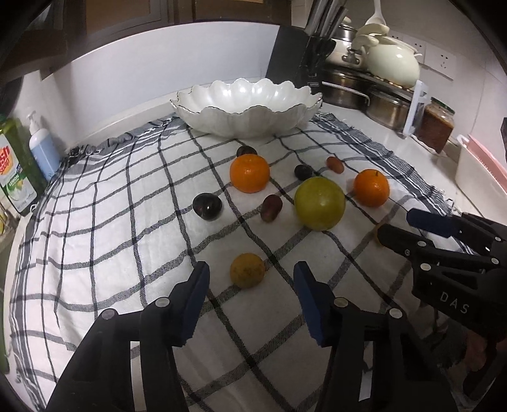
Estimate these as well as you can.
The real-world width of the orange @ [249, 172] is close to 43 millimetres.
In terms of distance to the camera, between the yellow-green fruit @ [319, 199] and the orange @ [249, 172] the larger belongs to the orange.
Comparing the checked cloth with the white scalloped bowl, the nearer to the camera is the checked cloth.
